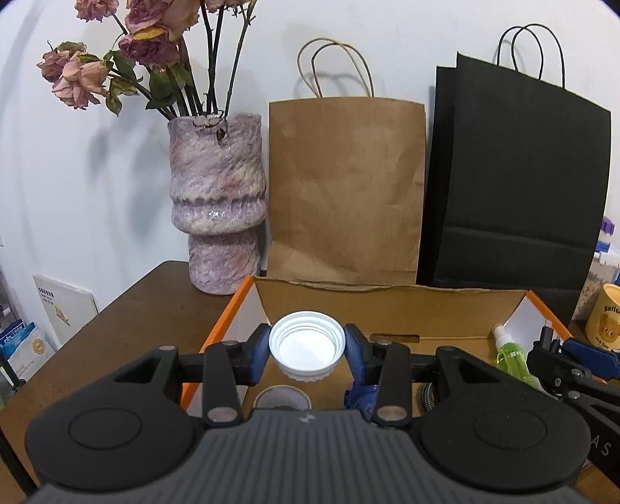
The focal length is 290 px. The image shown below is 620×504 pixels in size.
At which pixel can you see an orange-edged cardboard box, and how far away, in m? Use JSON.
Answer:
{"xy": [229, 314], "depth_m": 0.233}

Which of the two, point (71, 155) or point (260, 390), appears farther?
point (71, 155)

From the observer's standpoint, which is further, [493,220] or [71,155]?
[71,155]

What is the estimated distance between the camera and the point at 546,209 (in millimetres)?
255

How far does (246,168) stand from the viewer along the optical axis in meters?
0.332

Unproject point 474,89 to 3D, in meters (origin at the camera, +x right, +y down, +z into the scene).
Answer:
(0.178, -0.181, 0.233)

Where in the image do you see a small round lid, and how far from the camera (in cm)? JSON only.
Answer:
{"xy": [281, 397], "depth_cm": 21.1}

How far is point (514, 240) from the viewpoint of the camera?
28.0 centimetres

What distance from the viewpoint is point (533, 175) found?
0.248 m

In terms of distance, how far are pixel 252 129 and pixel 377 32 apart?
230 millimetres

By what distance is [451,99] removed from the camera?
0.258 meters

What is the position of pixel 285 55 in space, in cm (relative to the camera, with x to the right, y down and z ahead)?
(-3.3, -29.5, 34.5)

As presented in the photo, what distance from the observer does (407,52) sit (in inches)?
12.27

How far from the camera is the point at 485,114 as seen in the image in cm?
24.0

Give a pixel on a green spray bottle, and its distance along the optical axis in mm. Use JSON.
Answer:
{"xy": [512, 357], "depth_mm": 230}

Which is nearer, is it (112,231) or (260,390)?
(260,390)

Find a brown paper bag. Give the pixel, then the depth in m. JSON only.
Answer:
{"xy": [345, 186], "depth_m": 0.345}

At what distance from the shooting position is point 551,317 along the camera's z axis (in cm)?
21.9

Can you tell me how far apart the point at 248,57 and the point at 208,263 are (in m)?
0.311

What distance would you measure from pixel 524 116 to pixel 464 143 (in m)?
0.090

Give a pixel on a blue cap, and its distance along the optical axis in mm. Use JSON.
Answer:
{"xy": [359, 397], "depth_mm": 214}

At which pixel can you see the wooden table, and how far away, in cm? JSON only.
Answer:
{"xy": [116, 330], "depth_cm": 30.2}

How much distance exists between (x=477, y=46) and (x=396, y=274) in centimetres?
36.3
